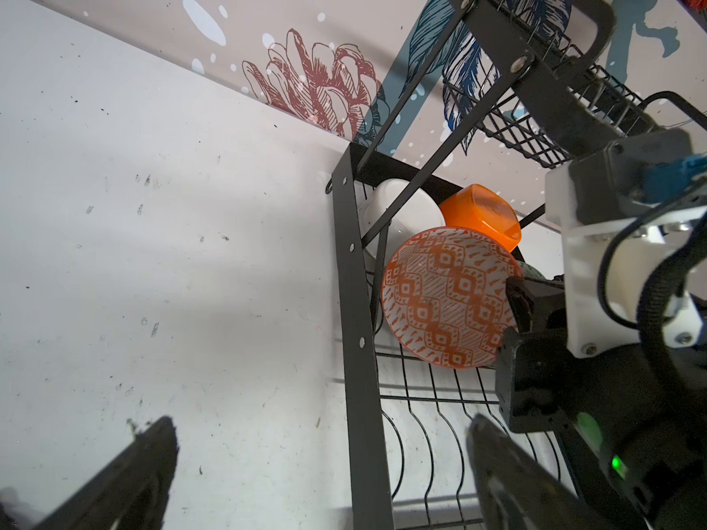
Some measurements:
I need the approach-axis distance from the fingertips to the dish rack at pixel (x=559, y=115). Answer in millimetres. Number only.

101

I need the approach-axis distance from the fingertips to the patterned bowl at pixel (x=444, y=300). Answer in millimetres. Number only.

178

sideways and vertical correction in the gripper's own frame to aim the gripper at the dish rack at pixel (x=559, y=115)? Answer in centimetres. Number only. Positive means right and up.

[12.2, 8.1]

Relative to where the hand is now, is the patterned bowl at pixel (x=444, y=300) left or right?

right

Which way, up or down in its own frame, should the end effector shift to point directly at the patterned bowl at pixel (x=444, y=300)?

down

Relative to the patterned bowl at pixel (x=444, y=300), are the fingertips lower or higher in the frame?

lower

